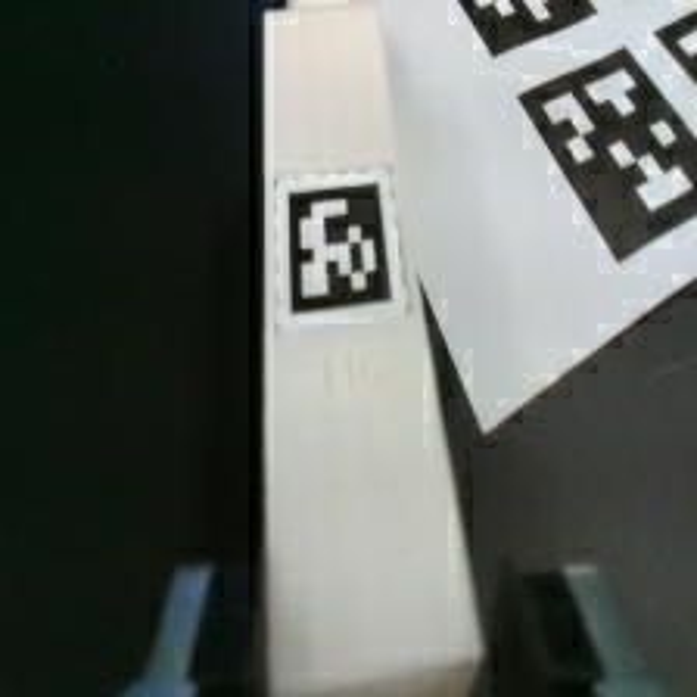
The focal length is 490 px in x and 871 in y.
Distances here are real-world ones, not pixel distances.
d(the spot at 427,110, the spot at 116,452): 0.112 m
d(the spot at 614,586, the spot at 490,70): 0.110 m
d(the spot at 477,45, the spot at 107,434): 0.143 m
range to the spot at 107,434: 0.121 m
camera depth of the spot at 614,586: 0.106 m
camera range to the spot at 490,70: 0.176 m
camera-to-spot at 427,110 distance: 0.167 m
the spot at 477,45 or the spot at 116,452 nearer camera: The spot at 116,452
